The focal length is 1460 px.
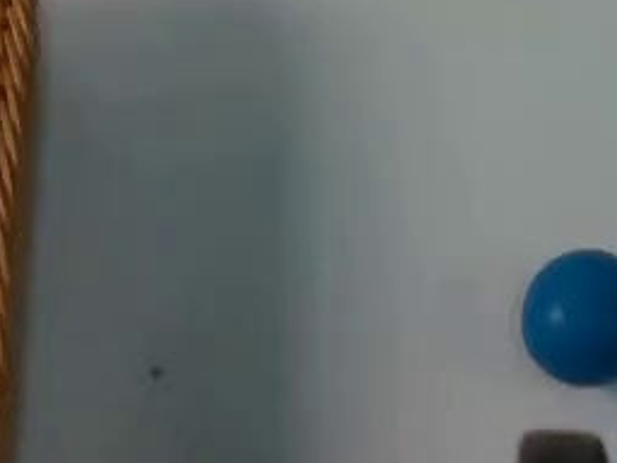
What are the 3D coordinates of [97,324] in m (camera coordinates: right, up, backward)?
(-0.070, -0.031, -0.508)

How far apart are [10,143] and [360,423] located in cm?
14.2

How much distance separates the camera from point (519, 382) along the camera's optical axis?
48.7 centimetres

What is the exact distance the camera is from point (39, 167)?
531 mm

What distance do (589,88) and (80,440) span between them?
213 mm

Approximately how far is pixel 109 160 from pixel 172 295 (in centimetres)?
5.6

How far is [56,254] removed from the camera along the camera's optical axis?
20.43 inches

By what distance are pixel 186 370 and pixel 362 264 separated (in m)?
0.07

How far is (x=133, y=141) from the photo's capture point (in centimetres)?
53.2

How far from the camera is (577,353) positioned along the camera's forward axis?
45.0 centimetres

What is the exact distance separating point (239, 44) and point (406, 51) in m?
0.06

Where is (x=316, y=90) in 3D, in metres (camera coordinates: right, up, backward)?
(0.003, 0.051, -0.533)

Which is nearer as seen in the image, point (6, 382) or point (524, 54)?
point (6, 382)

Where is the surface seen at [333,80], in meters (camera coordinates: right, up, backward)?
(0.009, 0.055, -0.534)

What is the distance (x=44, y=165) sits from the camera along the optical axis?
532 mm

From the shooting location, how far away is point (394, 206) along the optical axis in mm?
514

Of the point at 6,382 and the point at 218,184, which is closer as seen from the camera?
the point at 6,382

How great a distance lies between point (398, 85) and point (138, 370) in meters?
0.14

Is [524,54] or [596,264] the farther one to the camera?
[524,54]

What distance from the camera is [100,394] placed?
19.67 inches

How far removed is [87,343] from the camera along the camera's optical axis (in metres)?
0.51
